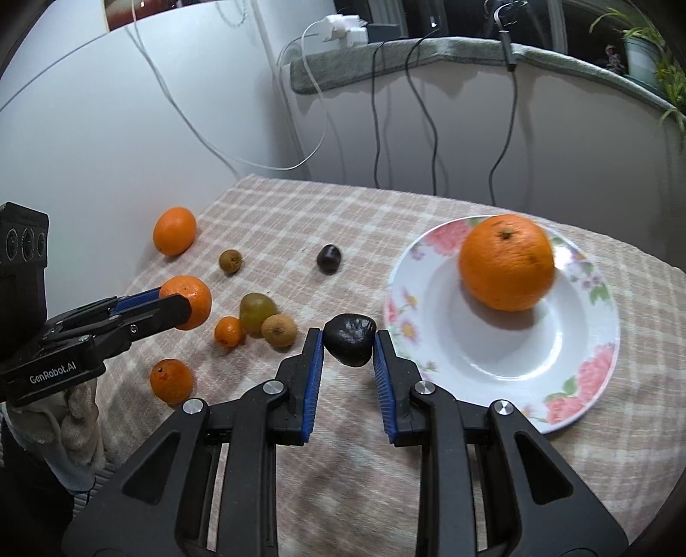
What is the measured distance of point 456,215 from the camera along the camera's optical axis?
0.262 m

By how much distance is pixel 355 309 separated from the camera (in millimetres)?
209

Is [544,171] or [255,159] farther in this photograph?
[255,159]

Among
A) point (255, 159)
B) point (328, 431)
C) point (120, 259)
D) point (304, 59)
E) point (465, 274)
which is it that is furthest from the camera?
point (255, 159)

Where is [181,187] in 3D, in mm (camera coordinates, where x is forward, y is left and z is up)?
(367, 275, 141)

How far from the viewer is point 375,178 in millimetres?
534

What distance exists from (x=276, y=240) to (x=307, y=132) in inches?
14.13

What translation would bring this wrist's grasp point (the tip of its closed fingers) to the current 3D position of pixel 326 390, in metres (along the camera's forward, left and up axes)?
(0.035, 0.013, -0.044)

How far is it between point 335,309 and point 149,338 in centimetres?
21.3

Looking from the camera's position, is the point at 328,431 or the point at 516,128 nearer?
the point at 328,431

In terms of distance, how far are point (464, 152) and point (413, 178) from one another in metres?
0.123

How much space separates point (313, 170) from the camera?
1.984 ft

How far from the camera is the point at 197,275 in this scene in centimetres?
28.5

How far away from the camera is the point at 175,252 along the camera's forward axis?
12.60 inches

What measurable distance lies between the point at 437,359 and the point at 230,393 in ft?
0.496

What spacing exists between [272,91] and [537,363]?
617mm

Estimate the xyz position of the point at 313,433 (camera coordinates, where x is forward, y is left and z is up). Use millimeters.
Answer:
(144, 20, -103)

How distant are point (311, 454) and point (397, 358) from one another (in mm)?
97

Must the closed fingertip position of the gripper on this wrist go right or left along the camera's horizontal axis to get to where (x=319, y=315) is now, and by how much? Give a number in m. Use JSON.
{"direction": "left", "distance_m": 0.022}

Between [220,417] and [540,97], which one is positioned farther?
[540,97]

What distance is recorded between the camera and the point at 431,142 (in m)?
0.413

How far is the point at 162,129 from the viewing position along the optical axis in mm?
299

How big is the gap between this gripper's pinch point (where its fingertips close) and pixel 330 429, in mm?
65

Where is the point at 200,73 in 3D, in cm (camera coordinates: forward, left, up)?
(30.7, 25.0, 34.2)

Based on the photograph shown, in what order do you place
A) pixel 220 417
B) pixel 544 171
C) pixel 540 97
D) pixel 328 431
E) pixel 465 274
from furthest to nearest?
pixel 544 171
pixel 540 97
pixel 465 274
pixel 328 431
pixel 220 417

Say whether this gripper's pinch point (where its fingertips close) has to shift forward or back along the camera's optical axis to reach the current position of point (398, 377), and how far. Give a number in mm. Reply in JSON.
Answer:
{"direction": "back", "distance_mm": 44}

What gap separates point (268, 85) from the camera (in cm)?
43.9
